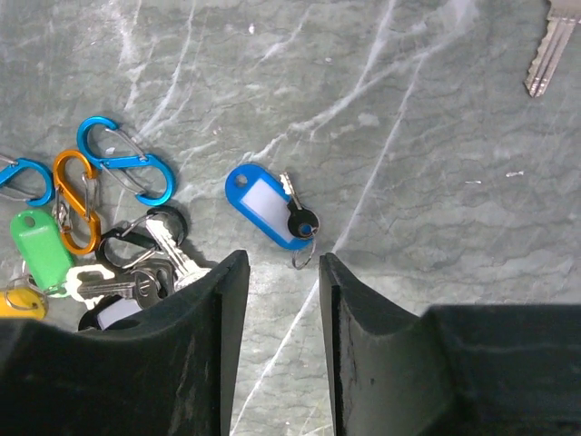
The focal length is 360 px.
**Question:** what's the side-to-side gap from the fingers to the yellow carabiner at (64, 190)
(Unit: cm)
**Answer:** Left by 11.0 cm

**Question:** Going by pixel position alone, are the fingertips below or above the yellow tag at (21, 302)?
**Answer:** Above

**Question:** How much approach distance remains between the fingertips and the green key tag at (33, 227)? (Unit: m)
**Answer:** 0.026 m

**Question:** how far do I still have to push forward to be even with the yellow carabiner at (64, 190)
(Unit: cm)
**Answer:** 3.6 cm

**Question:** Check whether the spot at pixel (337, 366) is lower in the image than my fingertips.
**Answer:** Yes

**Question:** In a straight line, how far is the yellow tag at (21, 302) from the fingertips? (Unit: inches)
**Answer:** 6.1 in

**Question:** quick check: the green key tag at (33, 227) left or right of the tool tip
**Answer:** Left

